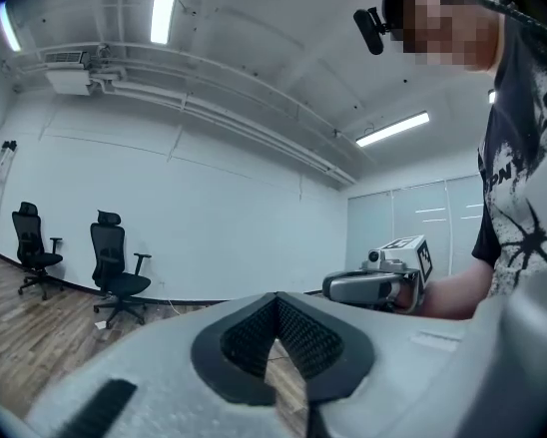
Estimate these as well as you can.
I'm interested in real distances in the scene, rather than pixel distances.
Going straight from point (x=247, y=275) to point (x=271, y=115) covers 2.89 meters.
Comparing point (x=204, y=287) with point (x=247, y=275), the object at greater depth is point (x=247, y=275).
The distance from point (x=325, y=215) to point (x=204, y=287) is 2.96 meters.
